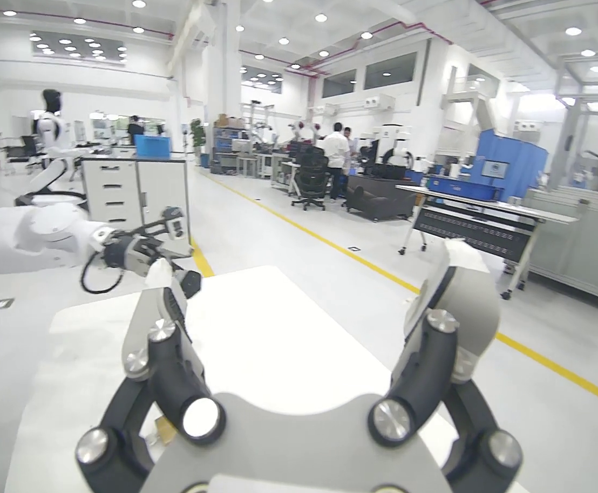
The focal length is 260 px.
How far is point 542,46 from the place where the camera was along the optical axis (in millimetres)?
4870

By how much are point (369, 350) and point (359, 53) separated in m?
7.482

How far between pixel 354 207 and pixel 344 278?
8.019 feet

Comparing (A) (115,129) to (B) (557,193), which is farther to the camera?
(A) (115,129)

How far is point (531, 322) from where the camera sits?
1.811 m

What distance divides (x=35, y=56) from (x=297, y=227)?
23.833 ft

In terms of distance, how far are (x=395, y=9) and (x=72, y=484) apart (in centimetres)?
606.5

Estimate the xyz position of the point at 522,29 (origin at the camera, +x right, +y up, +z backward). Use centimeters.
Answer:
(434.5, 421.3, -455.8)

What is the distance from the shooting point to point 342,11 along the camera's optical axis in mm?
4723

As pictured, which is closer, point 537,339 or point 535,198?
point 537,339

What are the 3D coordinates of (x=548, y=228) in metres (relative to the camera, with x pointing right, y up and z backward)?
(2.201, 0.154, -2.196)

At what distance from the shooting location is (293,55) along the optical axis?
6.508m

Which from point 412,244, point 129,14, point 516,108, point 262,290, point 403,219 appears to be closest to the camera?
point 262,290

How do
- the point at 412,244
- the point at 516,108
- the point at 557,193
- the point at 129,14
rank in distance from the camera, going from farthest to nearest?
the point at 516,108 → the point at 129,14 → the point at 412,244 → the point at 557,193

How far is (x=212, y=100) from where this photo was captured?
16.640 feet

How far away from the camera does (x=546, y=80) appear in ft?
18.261

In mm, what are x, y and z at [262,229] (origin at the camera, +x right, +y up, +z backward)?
(-453, 225, -3328)

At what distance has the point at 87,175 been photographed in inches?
79.80

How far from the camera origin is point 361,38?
6.147m

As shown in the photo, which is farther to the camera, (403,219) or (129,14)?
(129,14)

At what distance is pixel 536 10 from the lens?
12.861 feet

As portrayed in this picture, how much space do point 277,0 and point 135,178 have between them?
15.448 ft

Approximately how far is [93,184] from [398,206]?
4.111 m
